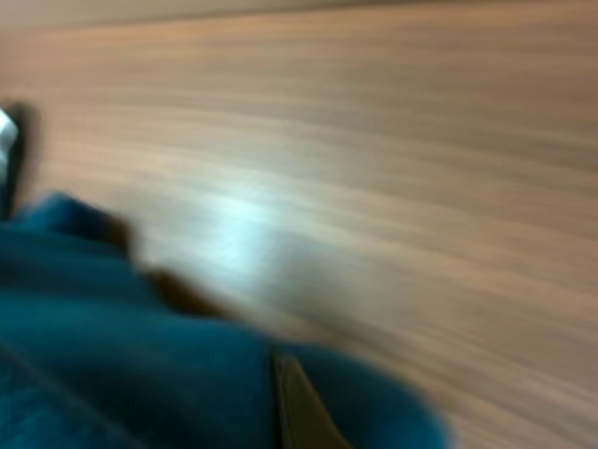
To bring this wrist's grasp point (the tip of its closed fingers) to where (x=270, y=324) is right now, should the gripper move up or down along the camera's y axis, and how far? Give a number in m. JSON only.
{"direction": "down", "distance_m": 0.033}

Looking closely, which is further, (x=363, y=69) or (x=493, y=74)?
(x=363, y=69)

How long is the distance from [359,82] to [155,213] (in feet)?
0.668

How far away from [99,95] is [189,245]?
0.246 metres

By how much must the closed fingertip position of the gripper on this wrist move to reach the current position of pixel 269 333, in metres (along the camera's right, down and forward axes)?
(-0.014, 0.039, 0.177)

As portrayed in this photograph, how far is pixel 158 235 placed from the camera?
0.343 metres

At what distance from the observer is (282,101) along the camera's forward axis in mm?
319

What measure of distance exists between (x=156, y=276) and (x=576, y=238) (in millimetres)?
289

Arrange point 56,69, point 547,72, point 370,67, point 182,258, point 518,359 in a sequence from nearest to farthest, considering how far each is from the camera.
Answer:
point 518,359 → point 547,72 → point 370,67 → point 182,258 → point 56,69

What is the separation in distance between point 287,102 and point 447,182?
0.458 ft

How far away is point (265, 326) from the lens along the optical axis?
275mm

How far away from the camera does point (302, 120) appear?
0.306m

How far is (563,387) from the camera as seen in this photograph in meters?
0.197

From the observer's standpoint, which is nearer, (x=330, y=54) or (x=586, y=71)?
(x=586, y=71)

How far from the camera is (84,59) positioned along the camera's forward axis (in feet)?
1.582

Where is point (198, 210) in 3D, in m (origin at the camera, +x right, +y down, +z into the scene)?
(-0.083, -0.012, 0.330)

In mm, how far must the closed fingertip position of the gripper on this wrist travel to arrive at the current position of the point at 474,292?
164

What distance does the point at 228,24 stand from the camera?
0.371 m

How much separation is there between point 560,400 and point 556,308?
1.68 inches

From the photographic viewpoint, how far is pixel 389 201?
0.259 metres

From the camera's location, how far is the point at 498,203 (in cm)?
23.0

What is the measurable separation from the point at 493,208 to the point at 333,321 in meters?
0.114

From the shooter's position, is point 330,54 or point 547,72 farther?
point 330,54

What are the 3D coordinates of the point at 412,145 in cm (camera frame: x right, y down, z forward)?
(7.2, -5.0, 26.1)

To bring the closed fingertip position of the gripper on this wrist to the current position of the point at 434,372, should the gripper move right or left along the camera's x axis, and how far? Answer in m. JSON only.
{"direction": "right", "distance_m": 0.079}

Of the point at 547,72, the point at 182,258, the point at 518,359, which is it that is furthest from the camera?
the point at 182,258

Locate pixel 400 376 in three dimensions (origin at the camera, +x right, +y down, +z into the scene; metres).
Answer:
(0.057, 0.085, 0.230)
